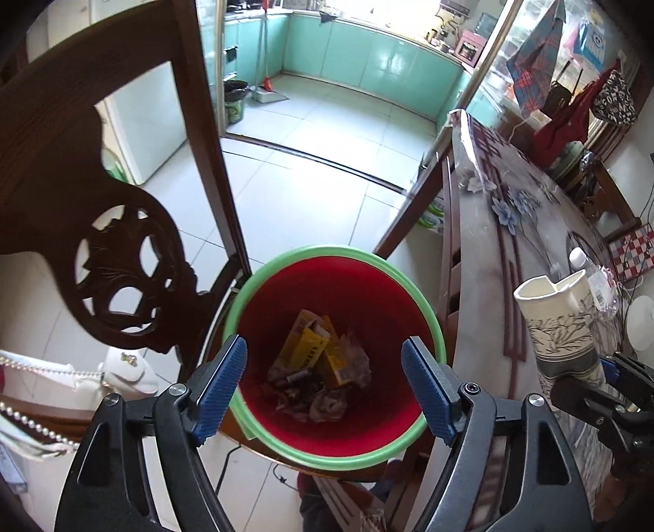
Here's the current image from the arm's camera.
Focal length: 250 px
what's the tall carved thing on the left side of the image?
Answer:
It's the back of a dark wooden chair.
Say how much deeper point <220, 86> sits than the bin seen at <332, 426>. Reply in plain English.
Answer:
From the viewpoint, point <220, 86> is farther than the bin seen at <332, 426> by approximately 730 millimeters.
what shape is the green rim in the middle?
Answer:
The green rim is round.
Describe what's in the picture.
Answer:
A home dining area seen from above, with a red and green bin holding some trash on a chair, a covered table with a patterned pitcher on the right, a carved wooden chair on the left, and a teal kitchen behind.
